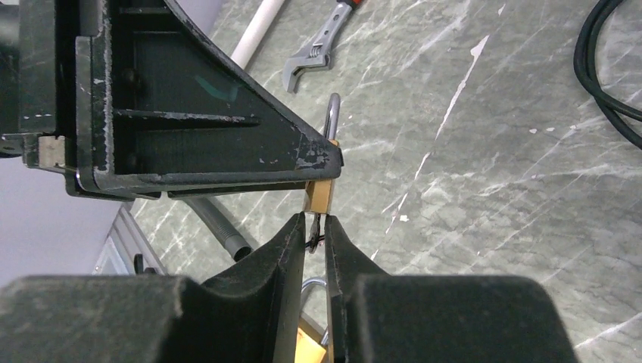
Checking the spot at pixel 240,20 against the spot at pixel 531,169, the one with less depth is the spot at pixel 531,169.
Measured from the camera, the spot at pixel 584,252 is 21.1 cm away.
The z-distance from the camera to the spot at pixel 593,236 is 21.0 cm.
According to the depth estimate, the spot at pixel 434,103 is 30.1 cm from the camera.
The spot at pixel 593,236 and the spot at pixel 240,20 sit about 55.6 cm from each other.
